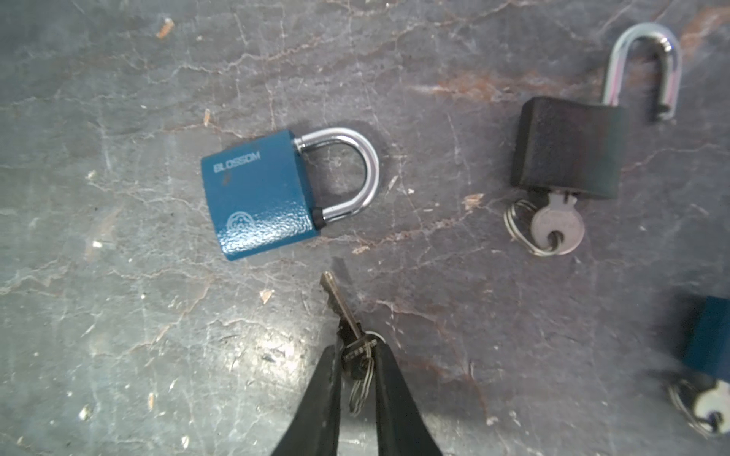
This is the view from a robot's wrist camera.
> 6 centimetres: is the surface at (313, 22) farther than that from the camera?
Yes.
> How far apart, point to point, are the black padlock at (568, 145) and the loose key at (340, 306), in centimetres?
Measured point to point, the black padlock at (568, 145) and the loose key at (340, 306) are 9.5 centimetres apart.
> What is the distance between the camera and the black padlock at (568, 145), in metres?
Looking through the camera, the black padlock at (568, 145) is about 0.083 metres away.
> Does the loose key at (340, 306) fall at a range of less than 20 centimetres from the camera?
Yes.
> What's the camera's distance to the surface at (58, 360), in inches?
The distance between the lens and the surface at (58, 360) is 4.4 inches.
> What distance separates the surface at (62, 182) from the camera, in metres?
The surface at (62, 182) sits 0.111 metres from the camera.
